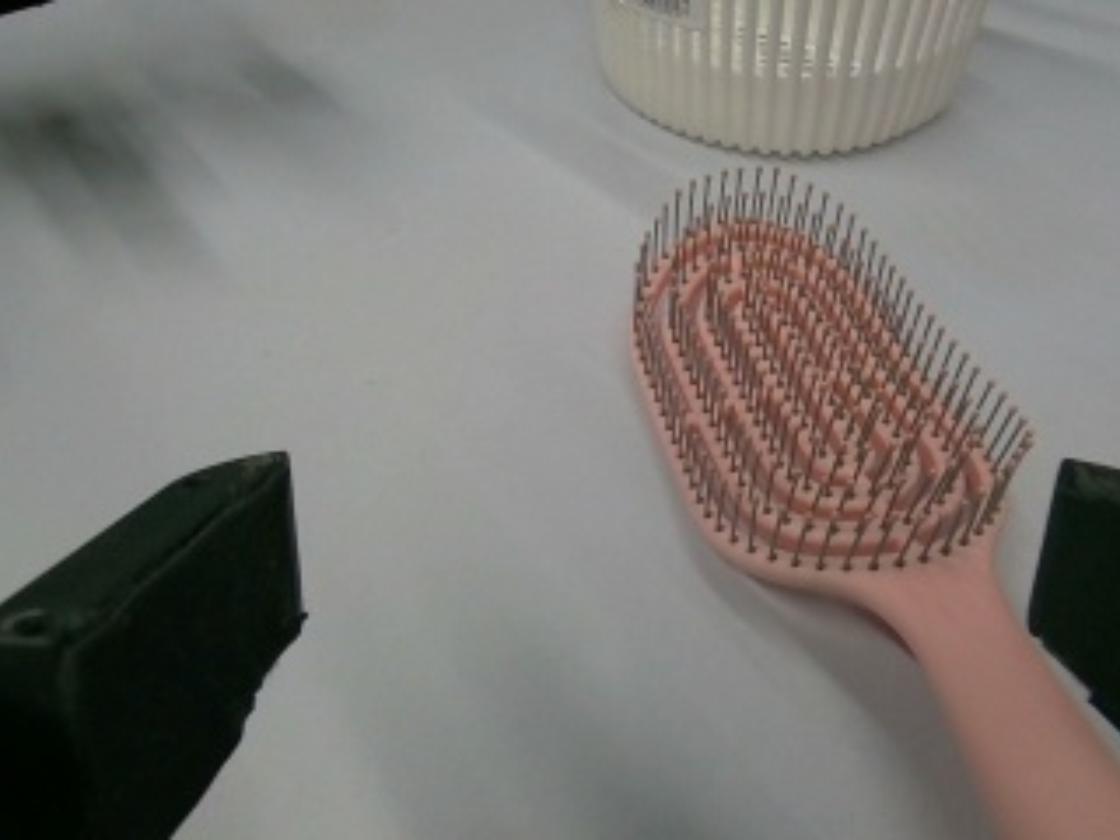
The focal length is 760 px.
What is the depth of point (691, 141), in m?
0.29
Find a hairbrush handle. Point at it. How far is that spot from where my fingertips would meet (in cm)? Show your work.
Where the fingertips would meet: pixel (646, 464), depth ~ 11.2 cm
Hairbrush handle: pixel (1058, 792), depth ~ 11.6 cm
Ahead = object depth - fingertip depth = 11.6 - 11.2 = 0.4 cm
Right of the fingertips ~ 6.4 cm
Down from the fingertips ~ 5.1 cm
Total distance = sqrt(ahead**2 + right**2 + down**2) = sqrt(0.4**2 + 6.4**2 + 5.1**2) = 8.2 cm
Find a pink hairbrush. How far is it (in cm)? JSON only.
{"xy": [841, 439], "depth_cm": 17.5}
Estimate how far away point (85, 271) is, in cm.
27.4
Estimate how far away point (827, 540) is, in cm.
15.2
